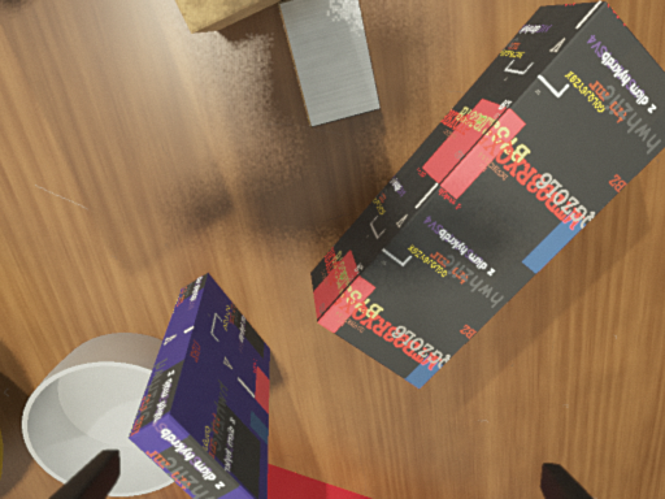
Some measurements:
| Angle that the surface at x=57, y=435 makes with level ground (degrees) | 82 |
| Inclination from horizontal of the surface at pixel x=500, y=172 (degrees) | 0 |
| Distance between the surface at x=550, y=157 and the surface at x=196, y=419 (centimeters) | 17.0 |
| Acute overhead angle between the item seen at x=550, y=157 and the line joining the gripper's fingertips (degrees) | 52 |
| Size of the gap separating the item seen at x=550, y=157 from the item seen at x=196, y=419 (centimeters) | 4.4 |
